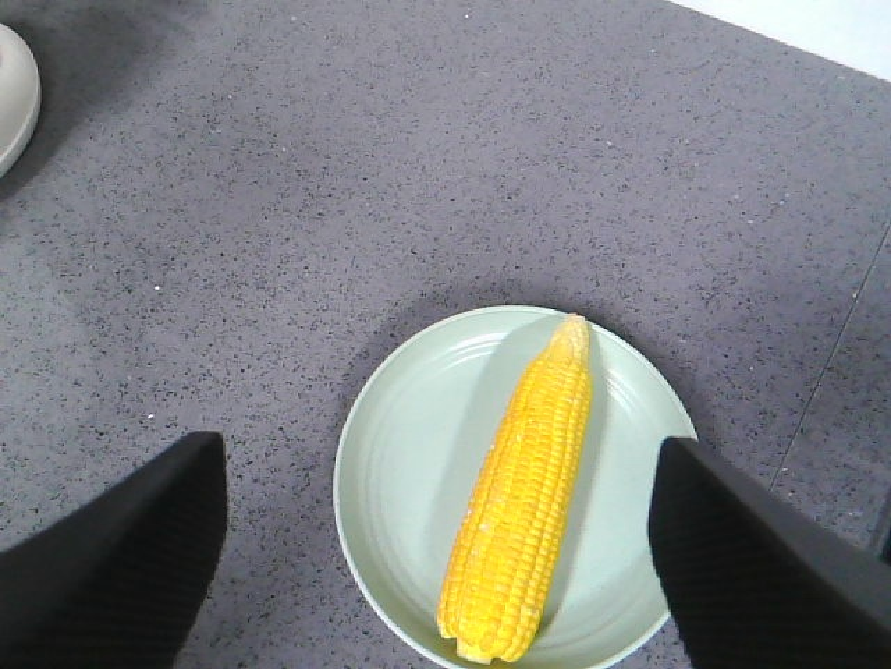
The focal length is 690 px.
In the comparison of the bright yellow husked corn cob at pixel x=503, y=560 and the light green plate at pixel x=425, y=417, the gripper's nearest is the bright yellow husked corn cob.
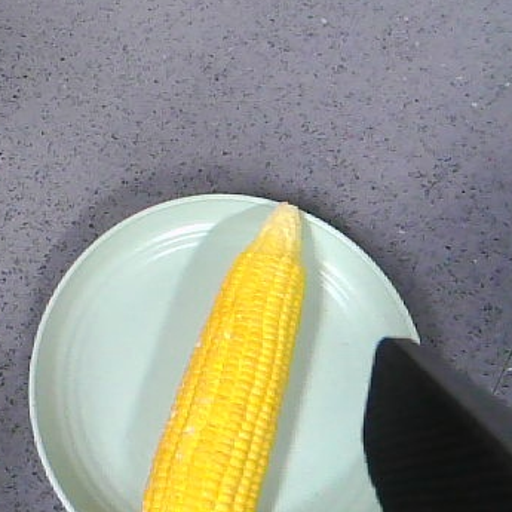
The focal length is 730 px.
In the comparison of the light green plate at pixel x=125, y=316 and the bright yellow husked corn cob at pixel x=211, y=457, the gripper's nearest is the bright yellow husked corn cob.
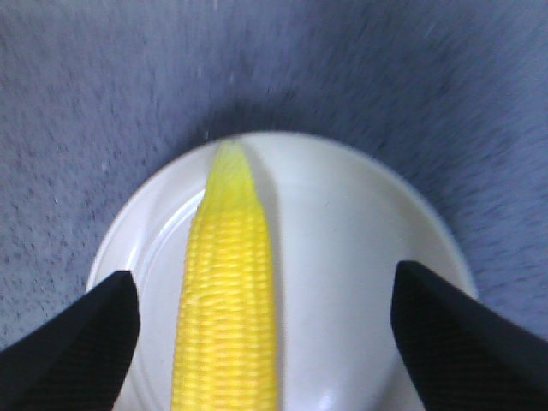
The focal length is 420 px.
In the comparison of the bright yellow husked corn cob at pixel x=225, y=370 and the white plate at pixel x=347, y=218, the gripper's nearest is the bright yellow husked corn cob.
